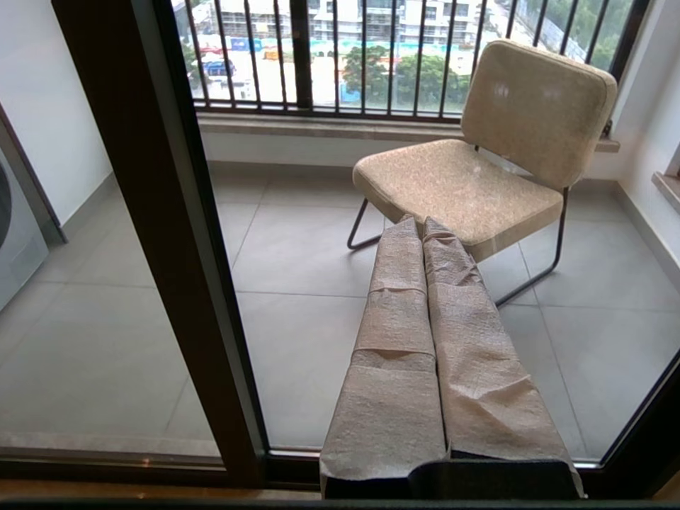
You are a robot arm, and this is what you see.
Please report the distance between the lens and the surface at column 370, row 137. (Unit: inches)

Roughly 86.4 inches.

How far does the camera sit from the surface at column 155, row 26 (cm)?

54.5 centimeters, roughly.

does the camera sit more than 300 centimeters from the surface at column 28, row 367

no

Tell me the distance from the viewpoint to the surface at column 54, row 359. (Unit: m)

About 1.560 meters from the camera.

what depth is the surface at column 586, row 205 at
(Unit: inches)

80.9 inches or so.

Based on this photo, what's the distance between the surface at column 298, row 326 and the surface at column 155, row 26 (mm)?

1209 millimeters

